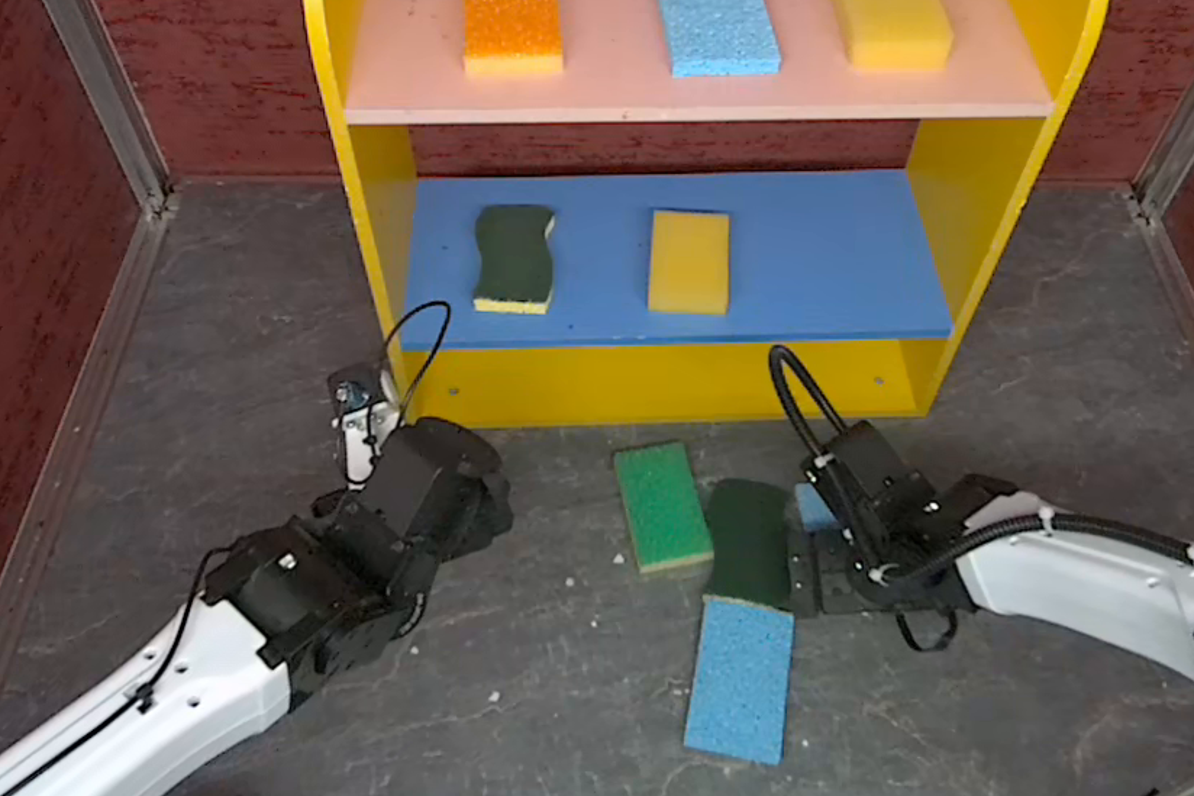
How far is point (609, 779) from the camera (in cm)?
83.1
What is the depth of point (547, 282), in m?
0.936
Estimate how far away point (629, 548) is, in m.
0.950
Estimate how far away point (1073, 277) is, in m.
1.152
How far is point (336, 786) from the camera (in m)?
0.830
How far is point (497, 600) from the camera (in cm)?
92.8
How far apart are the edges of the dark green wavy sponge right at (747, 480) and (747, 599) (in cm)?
11.2
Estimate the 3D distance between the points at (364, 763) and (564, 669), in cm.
17.5
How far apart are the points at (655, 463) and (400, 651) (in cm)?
28.0
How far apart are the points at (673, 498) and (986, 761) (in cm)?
33.0
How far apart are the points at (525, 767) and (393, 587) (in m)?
0.333
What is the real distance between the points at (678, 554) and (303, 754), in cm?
34.8
